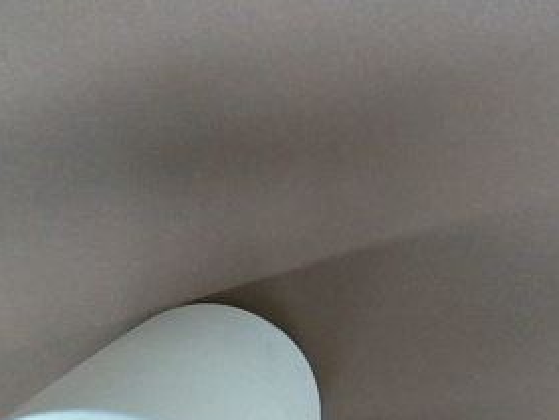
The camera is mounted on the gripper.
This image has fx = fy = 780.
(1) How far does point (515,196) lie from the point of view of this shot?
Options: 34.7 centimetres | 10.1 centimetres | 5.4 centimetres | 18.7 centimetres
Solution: 18.7 centimetres
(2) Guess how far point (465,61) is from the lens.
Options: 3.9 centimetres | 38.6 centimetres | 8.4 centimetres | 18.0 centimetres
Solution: 18.0 centimetres
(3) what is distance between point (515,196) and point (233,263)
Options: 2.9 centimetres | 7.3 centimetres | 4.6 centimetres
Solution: 7.3 centimetres
